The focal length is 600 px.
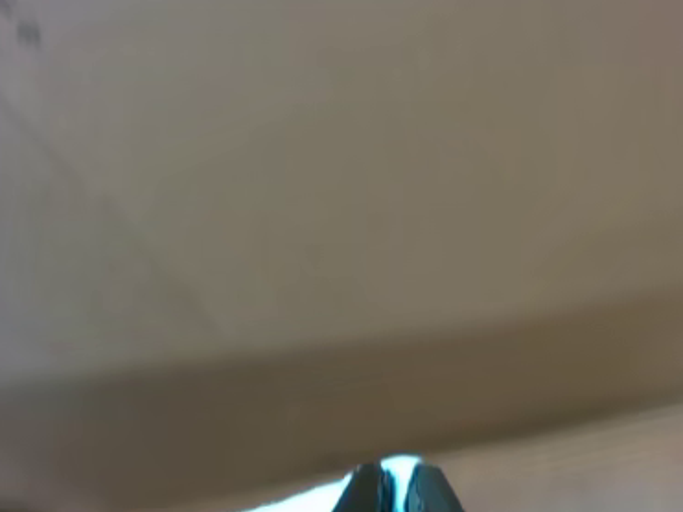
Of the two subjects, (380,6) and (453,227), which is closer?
(380,6)

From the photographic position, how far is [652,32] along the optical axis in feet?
1.121

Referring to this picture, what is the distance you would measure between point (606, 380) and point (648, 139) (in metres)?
0.277

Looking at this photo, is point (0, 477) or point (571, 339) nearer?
point (571, 339)

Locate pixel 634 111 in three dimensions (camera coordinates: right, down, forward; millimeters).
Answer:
(192, -95, 377)

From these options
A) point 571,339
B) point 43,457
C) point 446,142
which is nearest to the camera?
point 446,142

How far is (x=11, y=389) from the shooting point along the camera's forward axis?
61.6 cm

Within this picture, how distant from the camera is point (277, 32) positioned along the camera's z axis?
0.359 meters

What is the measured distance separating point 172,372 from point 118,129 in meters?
0.264

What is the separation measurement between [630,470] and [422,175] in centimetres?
37.7

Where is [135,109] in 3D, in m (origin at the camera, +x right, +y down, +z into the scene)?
(-0.131, -0.094, 0.401)

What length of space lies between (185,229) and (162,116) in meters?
0.095

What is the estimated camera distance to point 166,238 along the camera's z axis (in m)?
0.473

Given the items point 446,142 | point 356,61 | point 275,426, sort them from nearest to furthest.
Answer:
point 356,61 → point 446,142 → point 275,426

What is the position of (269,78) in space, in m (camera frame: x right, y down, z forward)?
(-0.043, -0.110, 0.379)

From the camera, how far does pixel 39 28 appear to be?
14.52 inches

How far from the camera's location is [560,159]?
40.4cm

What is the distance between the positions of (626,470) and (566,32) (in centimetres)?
43.2

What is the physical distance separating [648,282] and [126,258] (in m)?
0.428

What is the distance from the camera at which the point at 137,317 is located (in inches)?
21.10

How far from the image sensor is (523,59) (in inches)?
14.12

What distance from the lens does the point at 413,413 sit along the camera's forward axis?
0.619 meters

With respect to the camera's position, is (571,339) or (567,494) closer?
(571,339)
